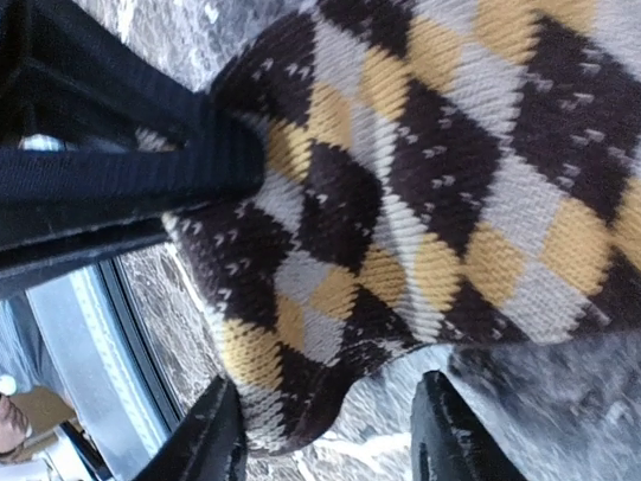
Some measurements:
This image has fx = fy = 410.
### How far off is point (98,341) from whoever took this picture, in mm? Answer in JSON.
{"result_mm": 282}

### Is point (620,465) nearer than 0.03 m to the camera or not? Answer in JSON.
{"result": false}

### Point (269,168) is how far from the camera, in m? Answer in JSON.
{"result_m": 0.080}

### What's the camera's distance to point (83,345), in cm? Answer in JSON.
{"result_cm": 33.0}

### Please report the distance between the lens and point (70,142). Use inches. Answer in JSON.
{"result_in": 3.3}

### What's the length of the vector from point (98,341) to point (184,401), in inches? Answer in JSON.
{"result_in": 4.8}

